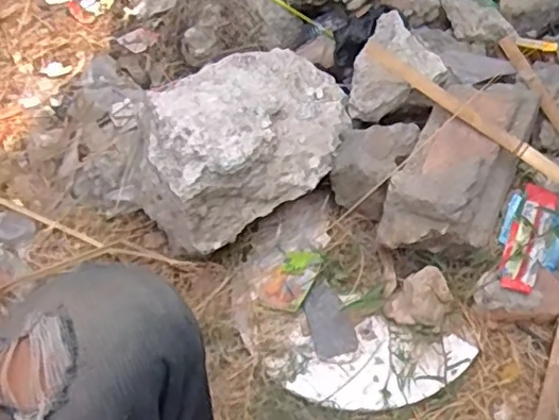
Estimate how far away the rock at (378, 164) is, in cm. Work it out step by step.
Edge pixels: (413, 122), (366, 218)
Real size ≈ 16.7 cm
Size in pixels = √((413 - 366)² + (218 - 122)²) = 107 px
Focal length ≈ 620 px
Distance from the camera = focal length · real size / size in pixels = 620 · 16.7 / 107 = 96.8 cm
